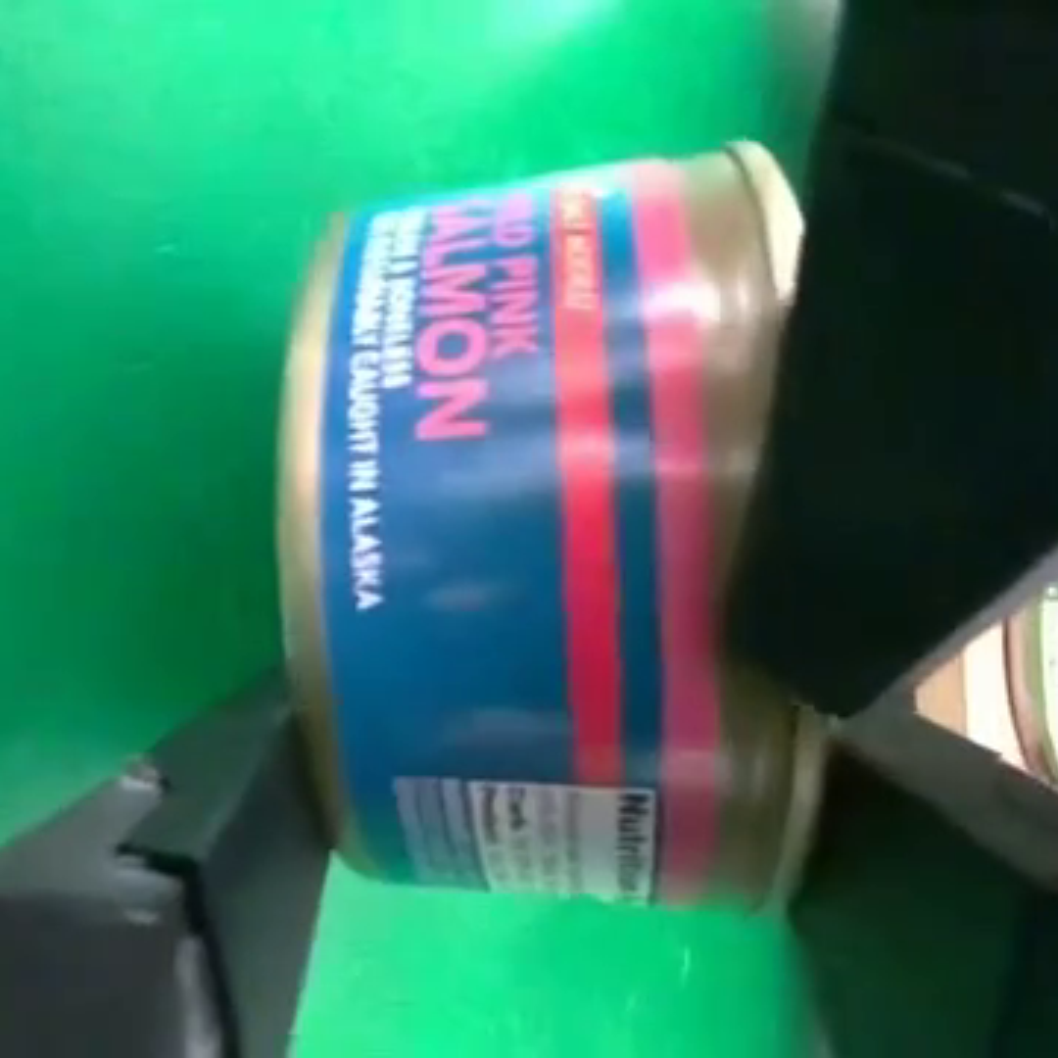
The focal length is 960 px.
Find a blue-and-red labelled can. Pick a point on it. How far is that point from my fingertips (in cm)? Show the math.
Where the fingertips would meet: at (531, 689), depth ≈ 10.9 cm
Blue-and-red labelled can: at (533, 351), depth ≈ 8.0 cm
Forward = object depth - fingertip depth = 8.0 - 10.9 = -2.9 cm
Right of the fingertips ≈ -0.3 cm
Down from the fingertips ≈ -3.3 cm
Straight-line distance = √(forward² + right² + down²) = √((-2.9)² + (-0.3)² + (-3.3)²) = 4.4 cm
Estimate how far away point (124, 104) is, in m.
0.12
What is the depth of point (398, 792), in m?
0.09
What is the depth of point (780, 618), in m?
0.07
